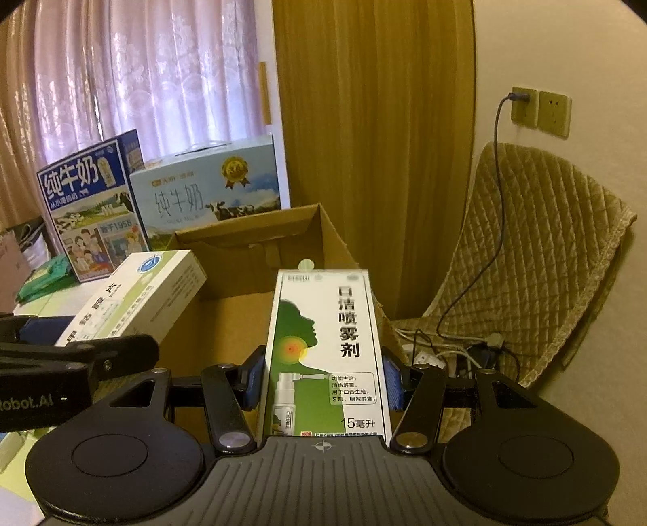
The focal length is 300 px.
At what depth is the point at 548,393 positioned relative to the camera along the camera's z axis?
1.814ft

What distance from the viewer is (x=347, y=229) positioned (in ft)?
2.512

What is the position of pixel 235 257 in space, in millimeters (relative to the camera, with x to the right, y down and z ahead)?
(-125, -32, 426)

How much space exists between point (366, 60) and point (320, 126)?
190mm

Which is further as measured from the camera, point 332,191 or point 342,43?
point 332,191

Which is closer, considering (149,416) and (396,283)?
(149,416)

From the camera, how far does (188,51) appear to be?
3.278ft

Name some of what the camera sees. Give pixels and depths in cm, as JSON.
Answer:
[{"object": "tall green-and-white oral spray box", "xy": [327, 347], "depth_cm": 12.9}, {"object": "quilted chair", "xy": [538, 259], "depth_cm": 49.1}, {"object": "socket", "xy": [523, 105], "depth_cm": 47.3}]

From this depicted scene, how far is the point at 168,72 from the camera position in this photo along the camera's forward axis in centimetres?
103.5

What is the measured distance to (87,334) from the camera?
13.2 centimetres

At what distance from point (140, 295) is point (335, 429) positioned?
0.124 metres

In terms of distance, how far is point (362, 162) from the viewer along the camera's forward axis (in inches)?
26.48

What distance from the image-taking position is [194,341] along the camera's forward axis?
0.379 metres

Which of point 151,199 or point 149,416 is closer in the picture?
point 149,416

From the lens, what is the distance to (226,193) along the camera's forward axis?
1.666 ft

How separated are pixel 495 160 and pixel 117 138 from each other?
30.35 inches

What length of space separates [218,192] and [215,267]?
159 millimetres

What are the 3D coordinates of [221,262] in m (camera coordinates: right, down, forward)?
(-0.147, -0.024, 0.427)
